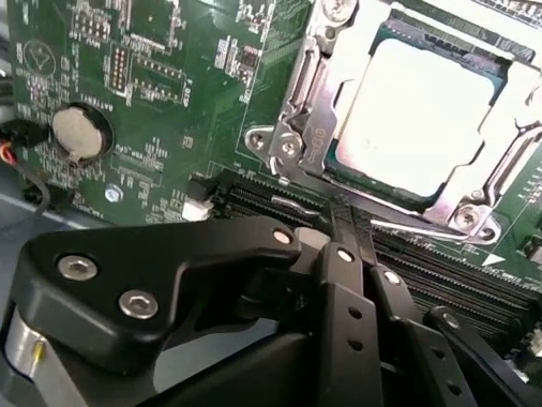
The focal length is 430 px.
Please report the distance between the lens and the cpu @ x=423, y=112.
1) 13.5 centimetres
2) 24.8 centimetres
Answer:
1)
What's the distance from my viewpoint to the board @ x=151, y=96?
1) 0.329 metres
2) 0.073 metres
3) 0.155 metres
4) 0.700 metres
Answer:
3)
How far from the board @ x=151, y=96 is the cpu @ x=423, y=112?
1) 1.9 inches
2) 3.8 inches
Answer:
2)
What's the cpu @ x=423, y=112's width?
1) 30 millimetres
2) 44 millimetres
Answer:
2)
